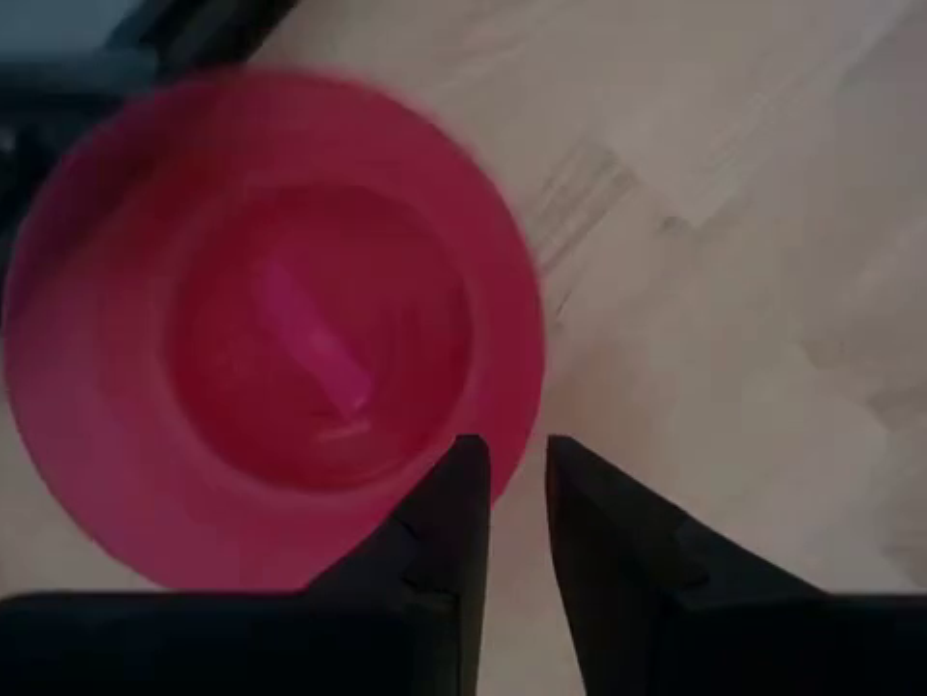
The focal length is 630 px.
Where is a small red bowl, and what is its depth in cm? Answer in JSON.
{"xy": [273, 300], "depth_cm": 17.8}
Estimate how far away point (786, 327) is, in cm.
18.0
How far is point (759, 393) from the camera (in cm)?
18.1
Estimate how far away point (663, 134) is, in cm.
17.7
